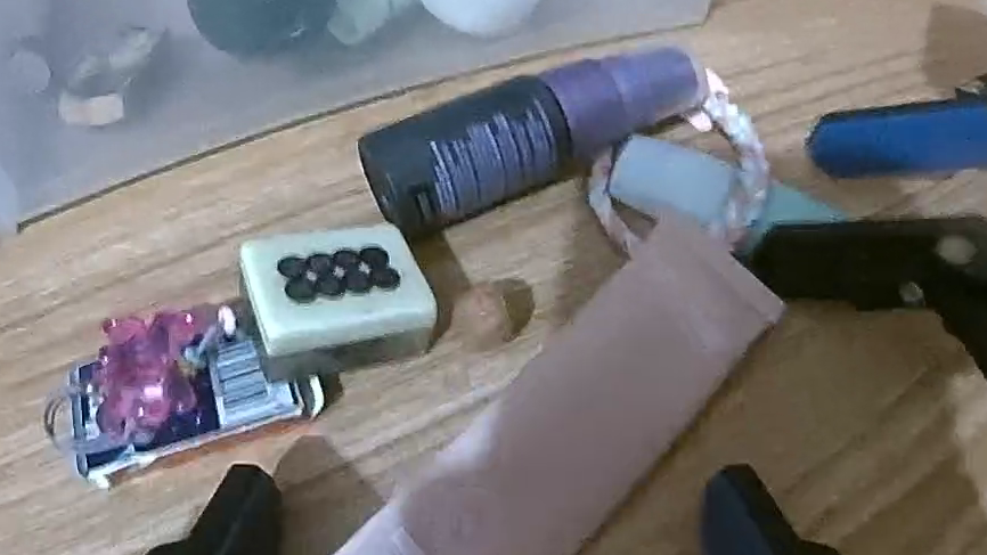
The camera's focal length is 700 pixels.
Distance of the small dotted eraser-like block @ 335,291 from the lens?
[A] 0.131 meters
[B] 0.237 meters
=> [A]
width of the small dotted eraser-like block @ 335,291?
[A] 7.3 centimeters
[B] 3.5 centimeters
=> [B]
